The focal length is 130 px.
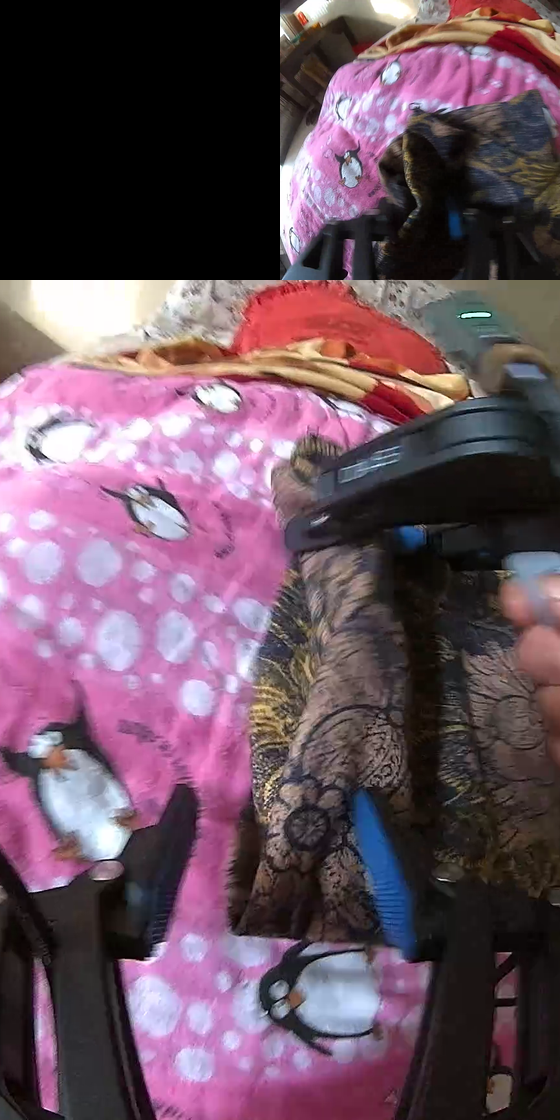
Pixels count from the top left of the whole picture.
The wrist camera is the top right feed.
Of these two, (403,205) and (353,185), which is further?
(353,185)

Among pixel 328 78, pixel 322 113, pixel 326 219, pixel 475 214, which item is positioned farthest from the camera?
pixel 328 78

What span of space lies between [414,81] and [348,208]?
16.2 centimetres

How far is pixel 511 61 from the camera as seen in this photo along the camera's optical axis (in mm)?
114

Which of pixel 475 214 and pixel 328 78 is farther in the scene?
pixel 328 78

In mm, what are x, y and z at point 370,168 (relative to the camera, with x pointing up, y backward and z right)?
(-31, -137, -55)

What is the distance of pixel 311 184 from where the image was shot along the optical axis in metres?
0.13

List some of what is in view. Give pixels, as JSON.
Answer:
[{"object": "garment", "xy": [493, 155]}]

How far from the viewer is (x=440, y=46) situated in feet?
0.47

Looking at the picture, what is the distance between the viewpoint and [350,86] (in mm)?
187

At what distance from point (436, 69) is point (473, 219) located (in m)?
0.14

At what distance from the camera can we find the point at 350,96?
0.630ft

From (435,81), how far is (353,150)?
0.403ft

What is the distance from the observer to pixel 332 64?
1226 mm

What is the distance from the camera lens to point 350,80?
0.616ft

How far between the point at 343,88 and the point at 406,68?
127mm

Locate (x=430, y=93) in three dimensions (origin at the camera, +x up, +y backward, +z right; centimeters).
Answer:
(4.7, -12.9, 1.1)

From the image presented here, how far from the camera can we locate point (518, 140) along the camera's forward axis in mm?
72
